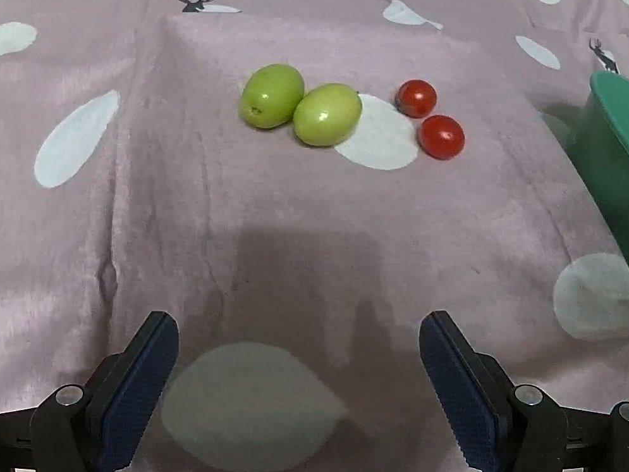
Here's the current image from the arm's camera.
Horizontally in the image, is the green fruit at (327, 115) on the left or the right of the red tomato at (439, 135)? Return JSON.
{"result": "left"}

Is the width of the green fruit at (327, 115) small enough for fingers that open to 2 centimeters? Return JSON.
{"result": false}

